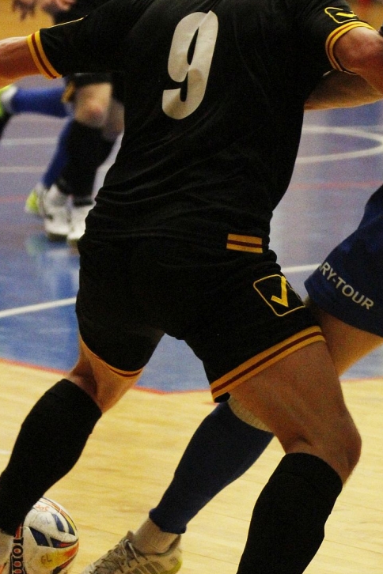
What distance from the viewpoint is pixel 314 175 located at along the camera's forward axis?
20410mm

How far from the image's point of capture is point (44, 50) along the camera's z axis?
7494 millimetres

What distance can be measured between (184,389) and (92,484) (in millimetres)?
2161

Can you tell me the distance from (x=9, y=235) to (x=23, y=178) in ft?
10.8

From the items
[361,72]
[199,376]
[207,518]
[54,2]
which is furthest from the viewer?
[54,2]

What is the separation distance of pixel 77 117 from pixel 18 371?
4859 millimetres

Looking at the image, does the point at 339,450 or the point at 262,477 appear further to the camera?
the point at 262,477

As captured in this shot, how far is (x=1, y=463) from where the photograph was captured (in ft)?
33.1

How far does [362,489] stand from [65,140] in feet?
25.6

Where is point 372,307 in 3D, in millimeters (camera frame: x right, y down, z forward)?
(384, 45, 7394)

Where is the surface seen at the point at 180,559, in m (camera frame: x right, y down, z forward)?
(-0.03, 0.62, 7.94)

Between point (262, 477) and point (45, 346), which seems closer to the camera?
point (262, 477)

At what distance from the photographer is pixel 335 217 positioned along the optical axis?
17708 mm

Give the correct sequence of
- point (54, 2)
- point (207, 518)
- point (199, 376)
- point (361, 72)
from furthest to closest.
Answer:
1. point (54, 2)
2. point (199, 376)
3. point (207, 518)
4. point (361, 72)

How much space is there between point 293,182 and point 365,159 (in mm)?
1776

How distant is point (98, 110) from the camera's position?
55.1 feet

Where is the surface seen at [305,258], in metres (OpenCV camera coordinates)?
(0.51, -0.13, 15.67)

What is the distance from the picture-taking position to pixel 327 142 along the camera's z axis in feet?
75.7

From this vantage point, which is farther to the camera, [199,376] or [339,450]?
[199,376]

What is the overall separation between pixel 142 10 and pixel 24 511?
119cm

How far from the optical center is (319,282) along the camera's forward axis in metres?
7.58

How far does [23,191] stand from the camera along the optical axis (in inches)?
779

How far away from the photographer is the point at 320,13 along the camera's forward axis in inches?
272
